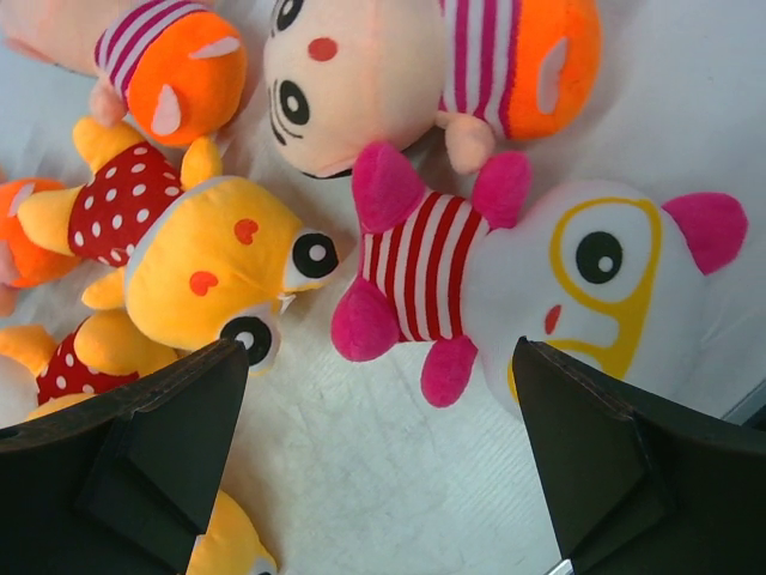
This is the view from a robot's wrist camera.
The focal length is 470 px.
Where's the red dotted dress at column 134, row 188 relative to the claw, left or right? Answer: left
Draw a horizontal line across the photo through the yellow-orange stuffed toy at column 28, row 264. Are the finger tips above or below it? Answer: below
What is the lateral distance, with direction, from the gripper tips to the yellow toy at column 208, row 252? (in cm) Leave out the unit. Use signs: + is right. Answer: -9.0
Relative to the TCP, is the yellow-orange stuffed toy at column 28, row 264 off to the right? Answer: no
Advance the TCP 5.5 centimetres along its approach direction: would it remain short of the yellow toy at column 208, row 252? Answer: yes
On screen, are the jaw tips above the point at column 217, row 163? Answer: no
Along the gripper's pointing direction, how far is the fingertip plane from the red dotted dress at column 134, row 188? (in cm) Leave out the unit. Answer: 15.8
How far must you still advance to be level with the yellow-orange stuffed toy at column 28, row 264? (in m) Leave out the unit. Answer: 0.146
